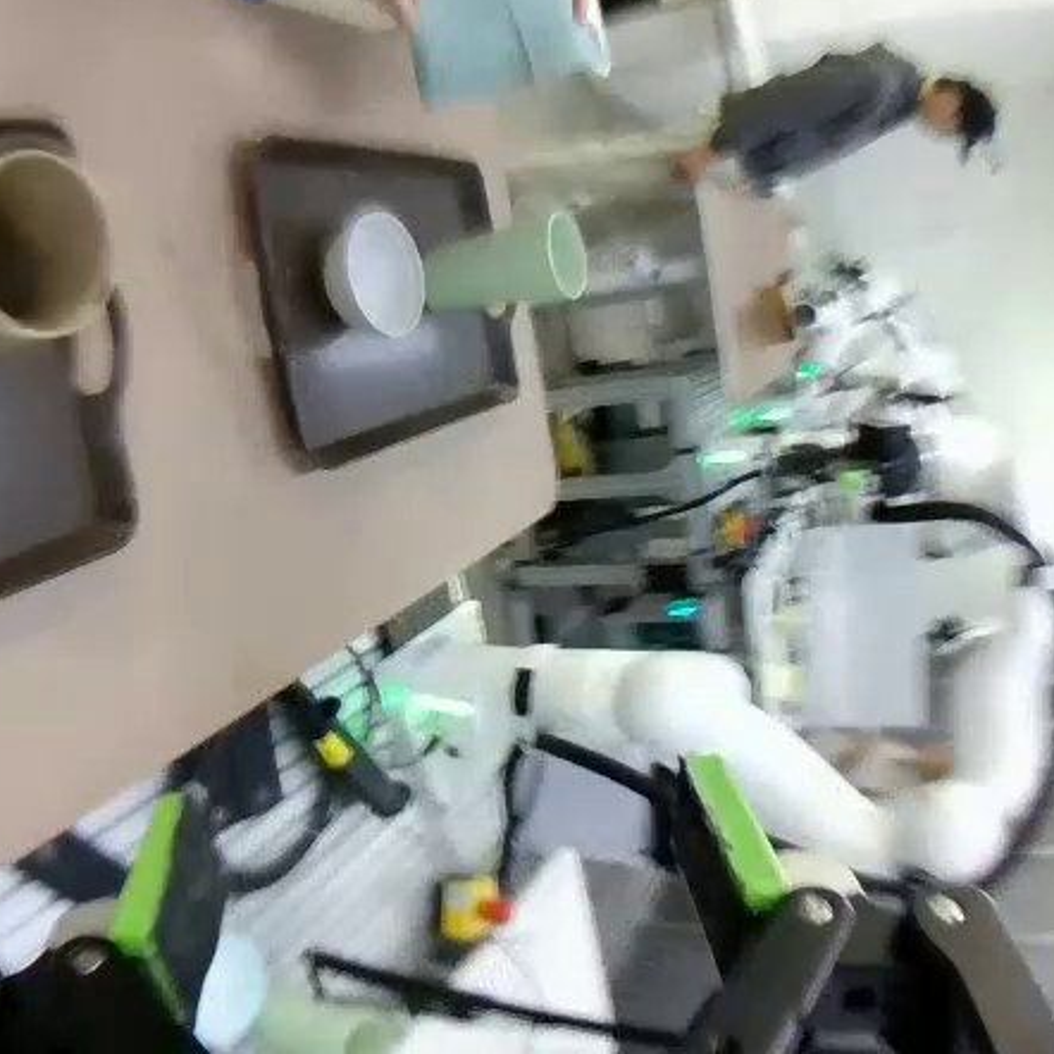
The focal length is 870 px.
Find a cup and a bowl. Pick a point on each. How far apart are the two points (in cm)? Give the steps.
Cup: pixel (530, 261), depth ≈ 79.9 cm
Bowl: pixel (373, 268), depth ≈ 76.7 cm
Offset across the image ≈ 14.5 cm
Depth offset = 79.9 − 76.7 = 3.2 cm
Total distance = √(offset across the image² + depth offset²) = √(14.5² + 3.2²) = 14.8 cm
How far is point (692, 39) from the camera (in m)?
3.62
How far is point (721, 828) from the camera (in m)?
0.11
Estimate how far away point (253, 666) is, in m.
0.66
